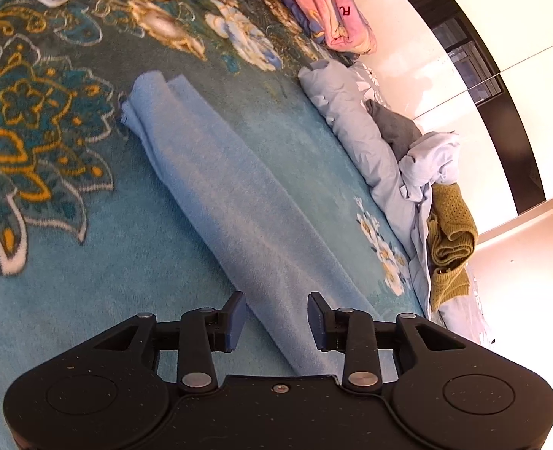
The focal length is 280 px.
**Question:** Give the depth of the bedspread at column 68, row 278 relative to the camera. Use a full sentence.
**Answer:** Along the camera's viewing axis, the bedspread at column 68, row 278 is 4 in out.

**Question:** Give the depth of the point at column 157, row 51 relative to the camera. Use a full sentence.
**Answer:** Along the camera's viewing axis, the point at column 157, row 51 is 10 in out.

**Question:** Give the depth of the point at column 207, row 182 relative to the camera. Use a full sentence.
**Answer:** Along the camera's viewing axis, the point at column 207, row 182 is 7 in out.

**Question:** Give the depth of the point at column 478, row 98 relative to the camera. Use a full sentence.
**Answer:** Along the camera's viewing axis, the point at column 478, row 98 is 53 in out.

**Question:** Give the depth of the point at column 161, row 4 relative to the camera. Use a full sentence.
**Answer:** Along the camera's viewing axis, the point at column 161, row 4 is 11 in out.

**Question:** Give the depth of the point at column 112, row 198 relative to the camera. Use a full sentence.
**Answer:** Along the camera's viewing axis, the point at column 112, row 198 is 6 in out.

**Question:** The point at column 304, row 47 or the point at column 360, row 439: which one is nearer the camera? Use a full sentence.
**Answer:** Of the point at column 304, row 47 and the point at column 360, row 439, the lower depth value goes to the point at column 360, row 439.

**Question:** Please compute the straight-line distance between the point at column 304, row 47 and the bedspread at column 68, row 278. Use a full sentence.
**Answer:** A straight line from the point at column 304, row 47 to the bedspread at column 68, row 278 would be 32 in long.

